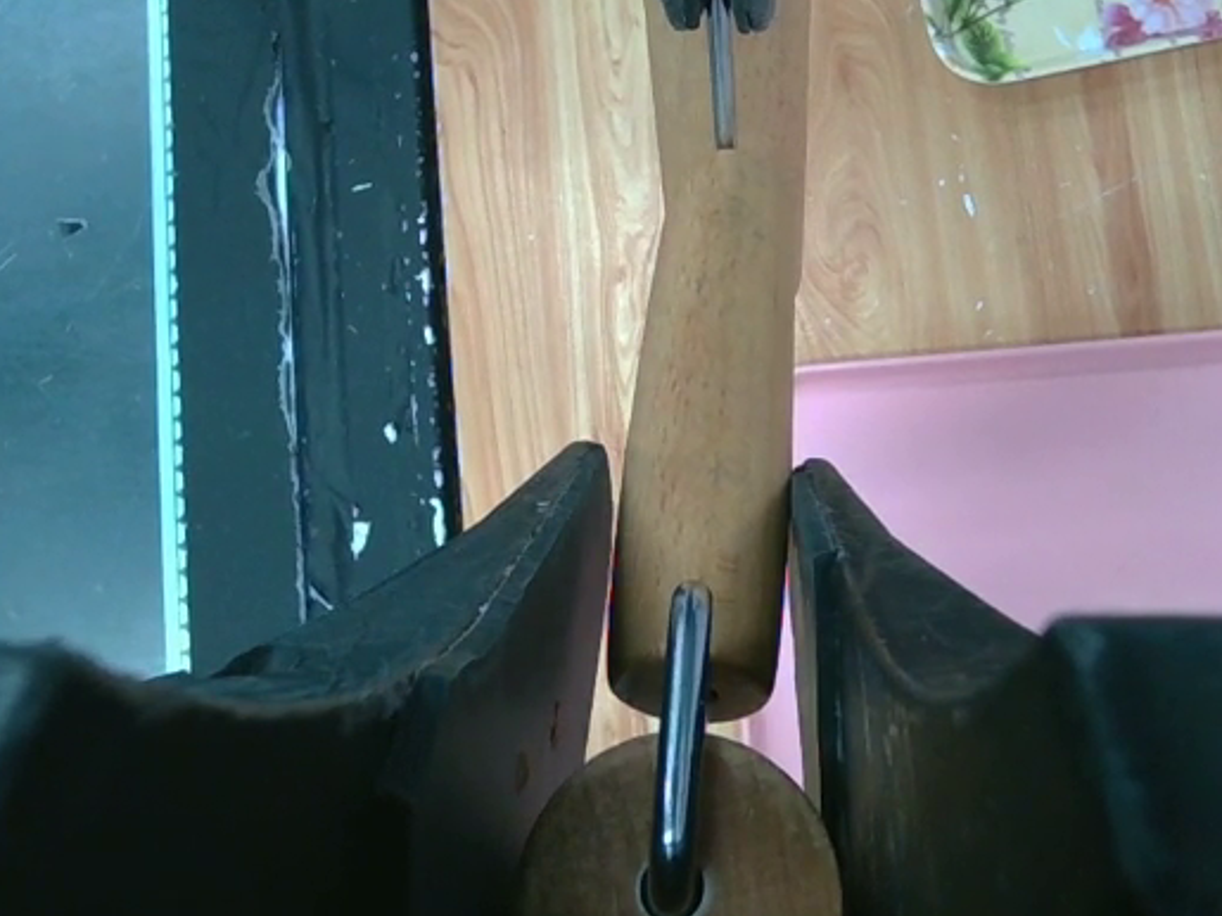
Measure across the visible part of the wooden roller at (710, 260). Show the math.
True size ≈ 2.1 cm
Opposite edges: (658, 257), (800, 266)
Size in pixels = √((800 − 658)² + (266 − 257)²) = 142 px
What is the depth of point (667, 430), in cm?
13.0
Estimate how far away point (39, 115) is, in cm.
46.1
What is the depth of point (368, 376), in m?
0.420
